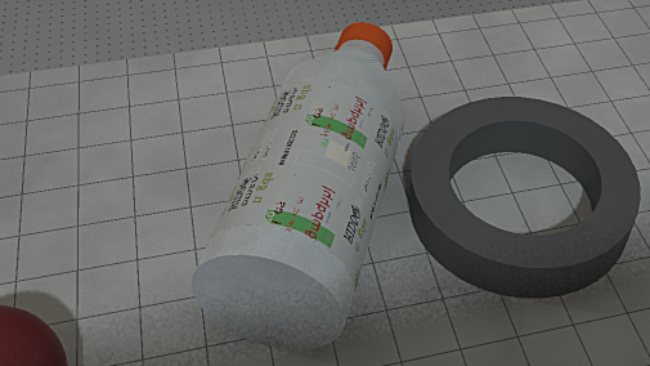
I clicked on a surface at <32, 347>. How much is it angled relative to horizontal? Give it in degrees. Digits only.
49
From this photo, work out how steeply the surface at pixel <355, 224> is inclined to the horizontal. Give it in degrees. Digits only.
60
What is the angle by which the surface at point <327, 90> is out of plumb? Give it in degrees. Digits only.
89
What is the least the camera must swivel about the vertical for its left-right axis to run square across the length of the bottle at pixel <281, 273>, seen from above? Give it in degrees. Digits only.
17
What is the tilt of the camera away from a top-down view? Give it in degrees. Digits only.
42
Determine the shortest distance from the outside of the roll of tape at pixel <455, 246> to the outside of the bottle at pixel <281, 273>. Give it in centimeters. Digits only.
0.9
